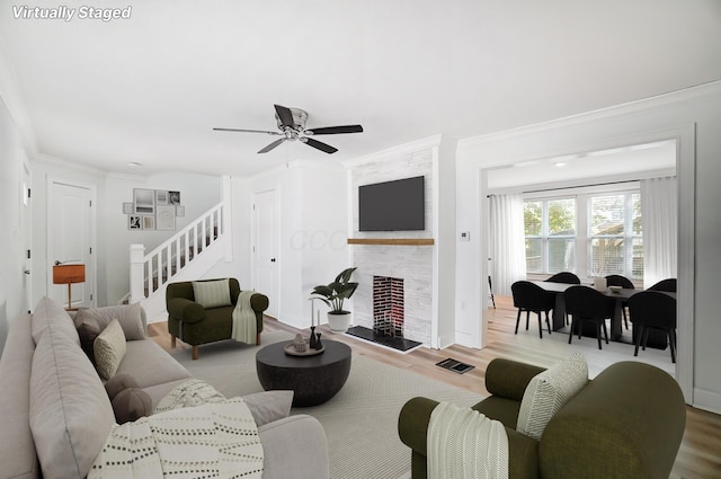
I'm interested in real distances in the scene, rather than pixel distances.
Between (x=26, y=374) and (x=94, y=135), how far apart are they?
142 inches

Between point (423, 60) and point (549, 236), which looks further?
point (549, 236)

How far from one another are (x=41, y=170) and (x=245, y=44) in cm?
493

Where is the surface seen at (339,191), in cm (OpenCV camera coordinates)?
(-34, -79, 580)

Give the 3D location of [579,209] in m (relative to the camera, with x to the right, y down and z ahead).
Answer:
(4.35, -0.60, 7.04)

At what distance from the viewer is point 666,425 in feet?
4.25

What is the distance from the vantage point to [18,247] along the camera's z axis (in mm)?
3451

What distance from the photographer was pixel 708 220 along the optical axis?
2818 millimetres

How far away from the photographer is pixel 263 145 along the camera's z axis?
173 inches

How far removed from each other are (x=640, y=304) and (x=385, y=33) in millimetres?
3865

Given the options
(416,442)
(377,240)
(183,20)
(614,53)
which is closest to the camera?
(416,442)

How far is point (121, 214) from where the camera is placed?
6.48m

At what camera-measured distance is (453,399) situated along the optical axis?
293cm

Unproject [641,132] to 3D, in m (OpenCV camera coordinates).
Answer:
(2.46, -0.94, 3.11)

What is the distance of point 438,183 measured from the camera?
14.0 ft

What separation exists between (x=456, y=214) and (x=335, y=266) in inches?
86.2

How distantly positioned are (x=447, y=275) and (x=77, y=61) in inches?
156

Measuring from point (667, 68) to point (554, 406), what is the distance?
101 inches

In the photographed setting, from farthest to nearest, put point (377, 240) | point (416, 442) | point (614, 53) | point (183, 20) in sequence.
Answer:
point (377, 240)
point (614, 53)
point (183, 20)
point (416, 442)

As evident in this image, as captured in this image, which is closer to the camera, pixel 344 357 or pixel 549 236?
pixel 344 357

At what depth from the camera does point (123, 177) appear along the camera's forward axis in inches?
254

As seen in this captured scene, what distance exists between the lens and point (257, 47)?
2.18m

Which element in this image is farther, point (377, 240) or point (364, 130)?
point (377, 240)
